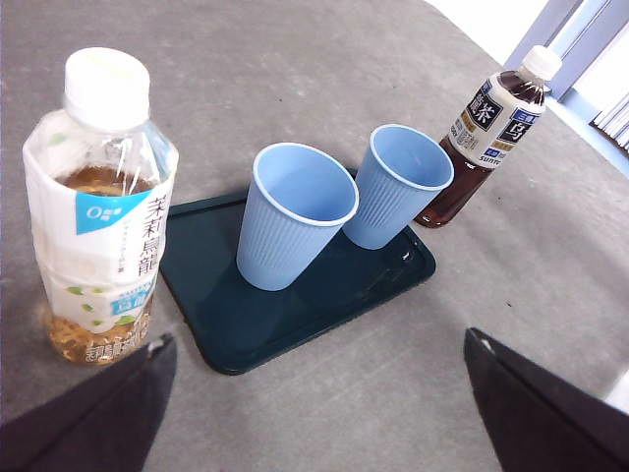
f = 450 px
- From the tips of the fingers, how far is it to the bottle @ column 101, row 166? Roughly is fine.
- 13 cm
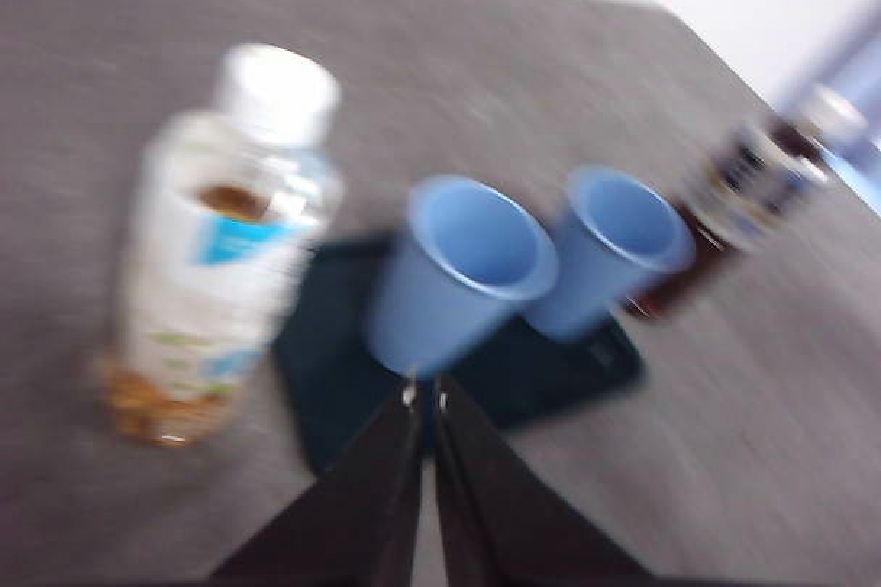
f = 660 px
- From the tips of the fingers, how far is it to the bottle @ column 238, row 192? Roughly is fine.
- 13 cm
